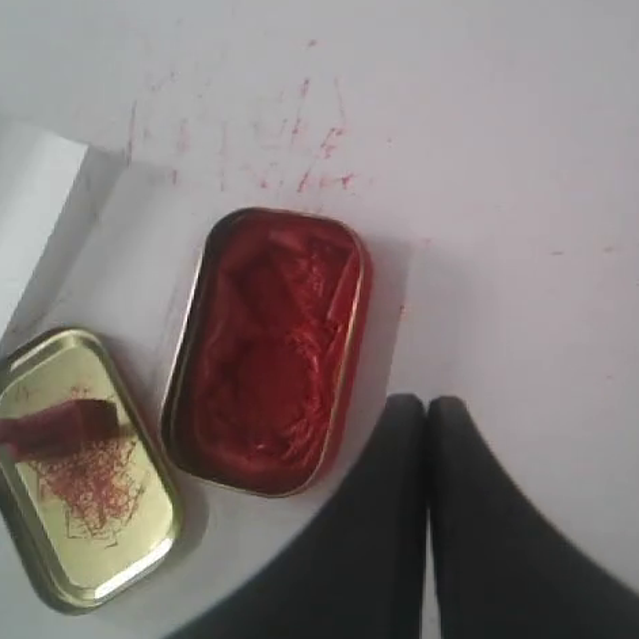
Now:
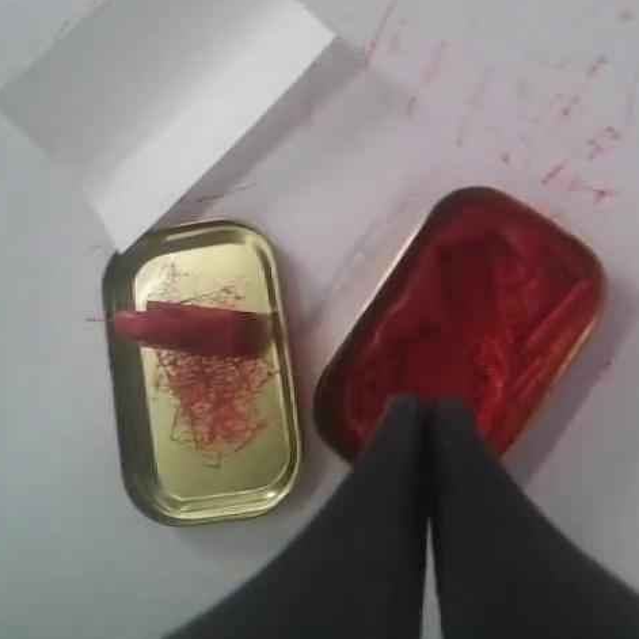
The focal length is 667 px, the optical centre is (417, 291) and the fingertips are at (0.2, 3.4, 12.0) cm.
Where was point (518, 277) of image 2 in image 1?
[303, 270]
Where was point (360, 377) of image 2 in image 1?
[204, 410]
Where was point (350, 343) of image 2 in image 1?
[183, 384]
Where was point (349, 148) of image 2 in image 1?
[136, 230]
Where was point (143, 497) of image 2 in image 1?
[59, 599]
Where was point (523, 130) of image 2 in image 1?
[268, 158]
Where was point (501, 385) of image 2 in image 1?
[316, 361]
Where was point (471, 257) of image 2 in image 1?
[261, 270]
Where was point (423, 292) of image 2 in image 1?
[231, 316]
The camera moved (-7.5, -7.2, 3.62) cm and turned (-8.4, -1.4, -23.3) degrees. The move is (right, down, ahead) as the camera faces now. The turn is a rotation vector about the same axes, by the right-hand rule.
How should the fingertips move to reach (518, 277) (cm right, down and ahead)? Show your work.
Match in image 1: (303, 270)
Lens distortion: small
Corrected for the turn = (303, 270) rotated by (8.4, 1.4, 23.3) degrees = (355, 133)
Disparity in x = 355 - 518 = -163 px
Pixels from centre = 355 - 417 = -62 px
Depth = (focal length * move right - pixels from centre * move ahead) / disparity = (667 * (-7.5) - (-62) * 3.62) / (-163) = (-5002.5 - (-224.44)) / (-163) = -4778.06 / (-163) = 29.3 cm
Right of the camera = (x - centre x) * depth / focal length = (518 - 417) * 29.3 / 667 = 4.4 cm
Down from the camera = (y - centre y) * depth / focal length = (277 - 291) * 29.3 / 667 = -0.6 cm
From the fingertips = (right, down, depth) - fingertips = (4.4, -0.6, 29.3) - (0.2, 3.4, 12.0) = (4.2, -4.0, 17.3) cm
Between the fingers? no
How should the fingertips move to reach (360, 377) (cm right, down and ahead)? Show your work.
Match in image 1: (204, 410)
Lens distortion: small
Corrected for the turn = (204, 410) rotated by (8.4, 1.4, 23.3) degrees = (213, 224)
Disparity in y = 224 - 377 = -153 px
Pixels from centre = 224 - 291 = -67 px
Depth = (focal length * move down - pixels from centre * move ahead) / disparity = (667 * (-7.2) - (-67) * 3.62) / (-153) = (-4802.4 - (-242.54)) / (-153) = -4559.86 / (-153) = 29.8 cm
Right of the camera = (x - centre x) * depth / focal length = (360 - 417) * 29.8 / 667 = -2.5 cm
Down from the camera = (y - centre y) * depth / focal length = (377 - 291) * 29.8 / 667 = 3.8 cm
From the fingertips = (right, down, depth) - fingertips = (-2.5, 3.8, 29.8) - (0.2, 3.4, 12.0) = (-2.7, 0.4, 17.8) cm
Between the fingers? no
